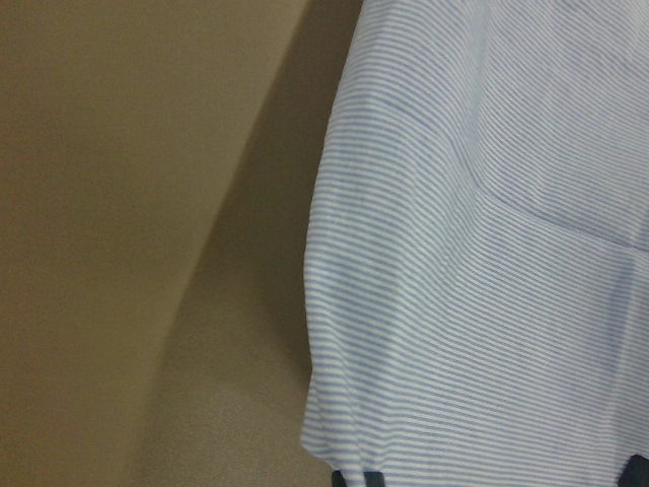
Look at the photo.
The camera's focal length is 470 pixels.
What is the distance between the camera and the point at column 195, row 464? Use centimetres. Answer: approx. 19.3 cm
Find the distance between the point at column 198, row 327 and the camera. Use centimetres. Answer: approx. 19.3 cm
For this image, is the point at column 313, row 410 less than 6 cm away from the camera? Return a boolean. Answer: false
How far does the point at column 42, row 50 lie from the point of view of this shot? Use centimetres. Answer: approx. 17.2 cm
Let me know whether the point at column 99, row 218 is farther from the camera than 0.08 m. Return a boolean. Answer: true
